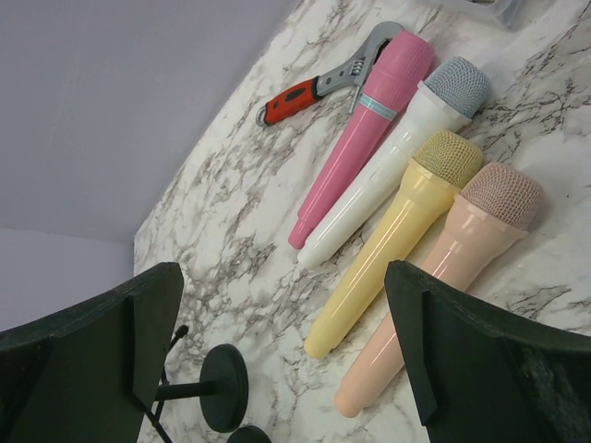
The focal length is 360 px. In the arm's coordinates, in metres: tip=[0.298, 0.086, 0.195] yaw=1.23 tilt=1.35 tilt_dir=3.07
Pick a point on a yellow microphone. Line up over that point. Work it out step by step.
Yellow microphone: at (448, 161)
Where the gripper would land: (484, 305)
Error right in the image ≈ 0.014 m (measured parallel to the ground, though from here the point appears left of the landing spot)
Error up in the image ≈ 0.093 m
Image right, in the arm's axes = (cos(yaw), sin(yaw)) = (cos(1.23), sin(1.23)) = (0.334, 0.942)
Image up, in the arm's axes = (-sin(yaw), cos(yaw)) = (-0.942, 0.334)
Move = error right × image right + error up × image up = 0.014 × (0.334, 0.942) + 0.093 × (-0.942, 0.334) = (-0.083, 0.044) m
Target = tip + move = (0.298, 0.086) + (-0.083, 0.044) = (0.215, 0.130) m
Distance to move = √((-0.083)² + 0.044²) = 0.094 m
Lined up to begin with (within 0.02 m)? 0.094 ≥ 0.02, so no
